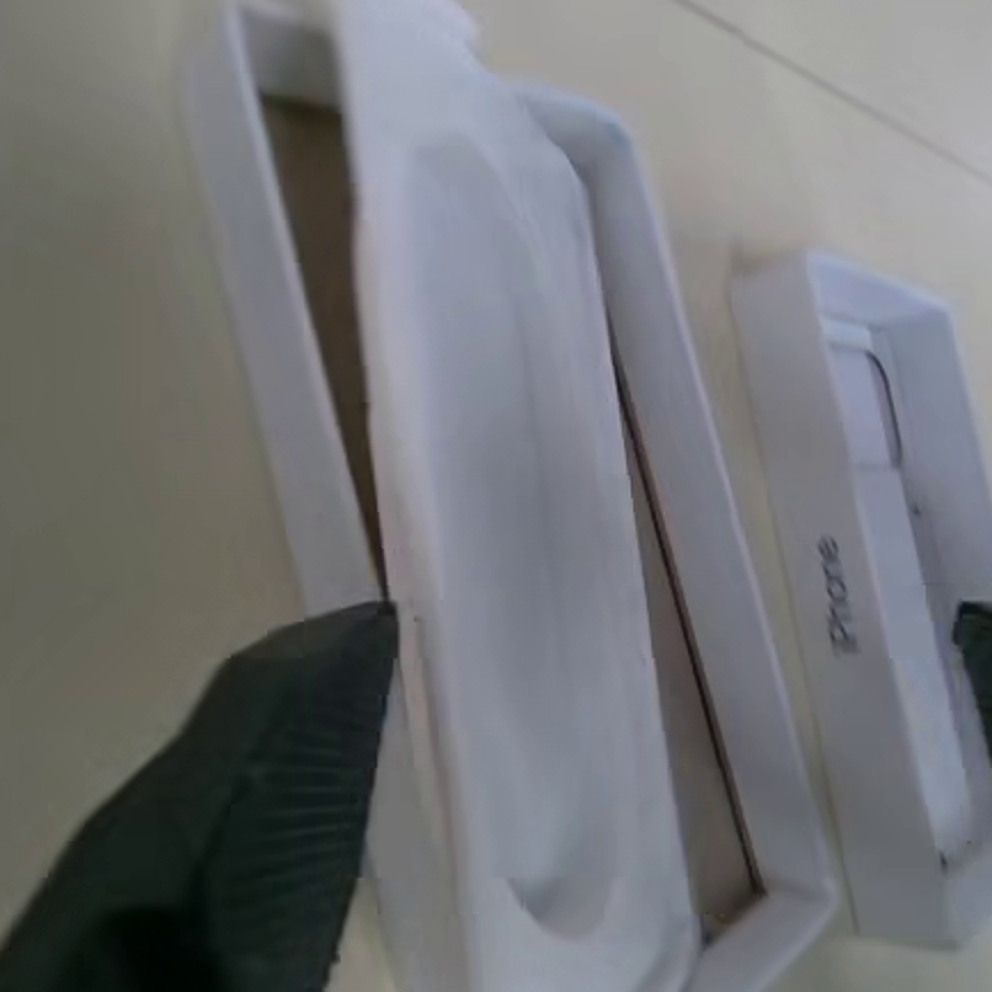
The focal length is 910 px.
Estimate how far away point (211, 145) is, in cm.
13.8
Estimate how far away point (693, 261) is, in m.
0.250
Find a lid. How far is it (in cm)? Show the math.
Position in the image: (869, 620)
Endpoints: (836, 259), (966, 942)
Size in pixels = √((966 − 836)² + (942 − 259)²) = 695 px
Actual size ≈ 19.6 cm
Distance = focal length × actual size ÷ size in pixels = 910 × 19.6 ÷ 695 = 25.7 cm
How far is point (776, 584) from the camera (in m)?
0.253
